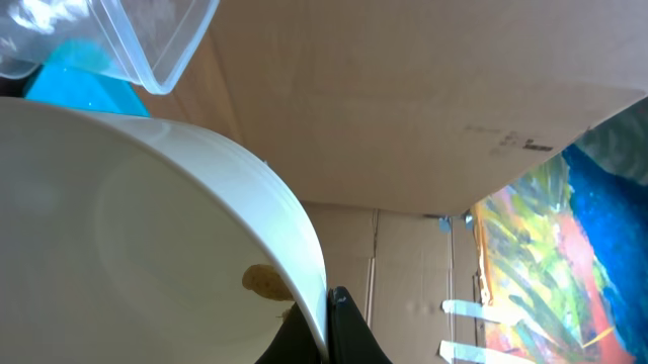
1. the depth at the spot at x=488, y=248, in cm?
Approx. 113.1 cm
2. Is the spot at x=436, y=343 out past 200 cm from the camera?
No
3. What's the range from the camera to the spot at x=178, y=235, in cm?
Approx. 12.9 cm
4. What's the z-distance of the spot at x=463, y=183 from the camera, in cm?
Approx. 95.2 cm
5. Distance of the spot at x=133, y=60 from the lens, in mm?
Approx. 179 mm
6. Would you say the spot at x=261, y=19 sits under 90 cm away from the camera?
Yes
